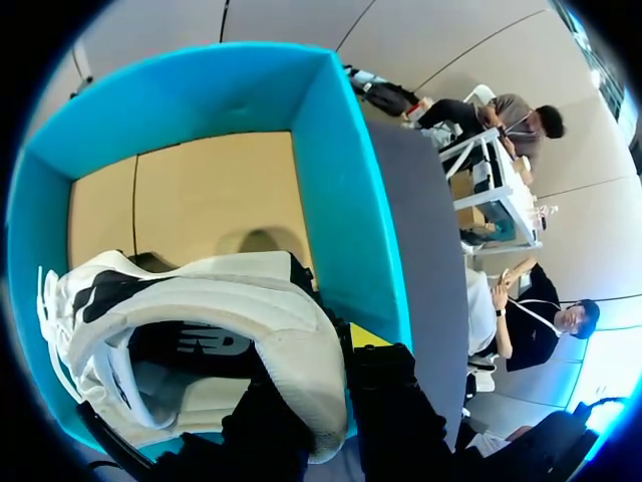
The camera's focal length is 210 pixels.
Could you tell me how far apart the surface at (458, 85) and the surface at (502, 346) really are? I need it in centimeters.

Approximately 191.8 cm.

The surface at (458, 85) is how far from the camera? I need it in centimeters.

It's about 116.0 cm away.

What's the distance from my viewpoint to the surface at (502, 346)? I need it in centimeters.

It's roughly 70.0 cm from the lens.

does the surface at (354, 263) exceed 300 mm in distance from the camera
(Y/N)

N

